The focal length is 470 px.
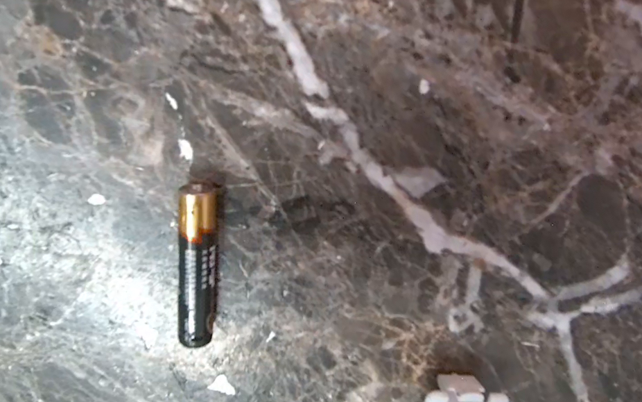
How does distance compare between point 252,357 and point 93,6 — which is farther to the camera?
point 252,357

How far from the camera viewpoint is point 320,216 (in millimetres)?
136

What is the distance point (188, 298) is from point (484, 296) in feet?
0.288

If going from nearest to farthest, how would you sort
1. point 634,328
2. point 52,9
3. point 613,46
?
1. point 52,9
2. point 613,46
3. point 634,328

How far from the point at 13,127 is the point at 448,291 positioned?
0.132 meters

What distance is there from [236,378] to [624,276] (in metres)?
0.120

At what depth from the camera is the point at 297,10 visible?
0.120 meters

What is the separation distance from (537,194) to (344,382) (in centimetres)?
7.8

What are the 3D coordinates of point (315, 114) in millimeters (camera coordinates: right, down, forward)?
(-2, -22, 128)

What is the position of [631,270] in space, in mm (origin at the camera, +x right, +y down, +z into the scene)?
(91, 19, 151)

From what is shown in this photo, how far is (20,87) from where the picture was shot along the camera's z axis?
116 millimetres

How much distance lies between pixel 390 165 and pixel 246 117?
0.138 feet

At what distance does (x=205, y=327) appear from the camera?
13.3cm

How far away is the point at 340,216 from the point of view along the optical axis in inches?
5.36

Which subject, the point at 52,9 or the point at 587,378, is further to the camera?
the point at 587,378

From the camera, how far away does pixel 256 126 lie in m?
0.126

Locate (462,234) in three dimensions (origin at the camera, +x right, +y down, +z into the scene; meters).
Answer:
(0.040, 0.009, 0.142)

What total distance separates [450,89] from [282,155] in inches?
1.91

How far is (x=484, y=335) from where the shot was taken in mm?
152

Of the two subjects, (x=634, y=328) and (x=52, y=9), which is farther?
(x=634, y=328)

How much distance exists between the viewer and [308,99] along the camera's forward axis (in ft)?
0.414

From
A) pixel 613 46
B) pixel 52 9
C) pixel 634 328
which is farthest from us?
pixel 634 328

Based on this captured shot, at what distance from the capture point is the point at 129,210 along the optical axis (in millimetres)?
129
